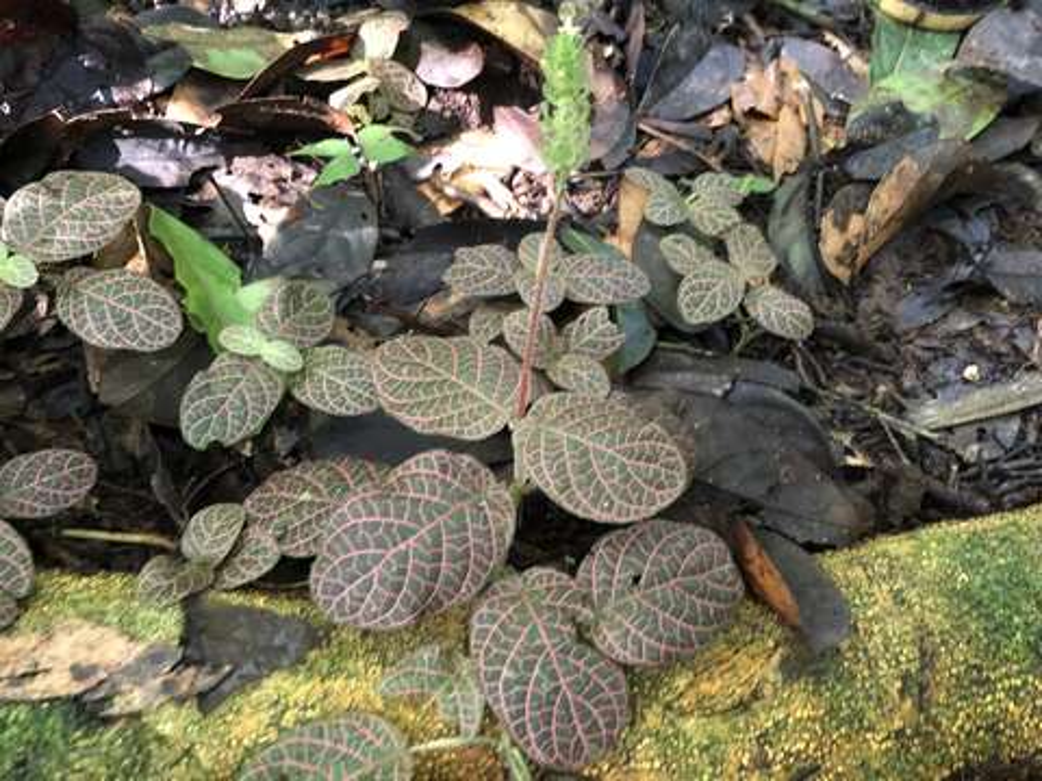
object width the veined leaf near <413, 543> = 2 in.
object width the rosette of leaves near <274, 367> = 3 in.
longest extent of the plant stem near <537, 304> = 3 in.
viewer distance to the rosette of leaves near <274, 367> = 24 in.
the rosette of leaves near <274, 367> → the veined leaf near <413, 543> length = 4 in.
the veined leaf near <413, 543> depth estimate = 21 in.
